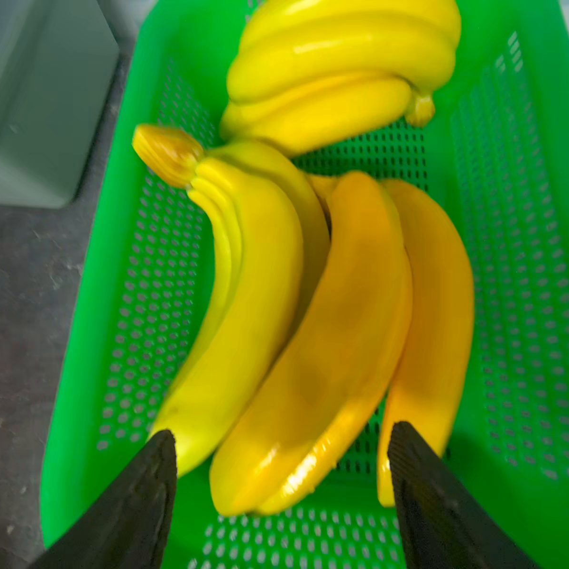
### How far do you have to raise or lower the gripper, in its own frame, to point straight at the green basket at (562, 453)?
Down: 5.4 centimeters.

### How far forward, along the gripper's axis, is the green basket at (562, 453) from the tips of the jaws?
4.1 centimeters.

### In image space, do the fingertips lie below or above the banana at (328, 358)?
Below.

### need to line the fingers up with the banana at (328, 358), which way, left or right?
Right.

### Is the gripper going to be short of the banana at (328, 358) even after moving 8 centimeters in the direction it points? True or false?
False.

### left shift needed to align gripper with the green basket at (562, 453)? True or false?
False.

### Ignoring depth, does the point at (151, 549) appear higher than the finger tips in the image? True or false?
False.

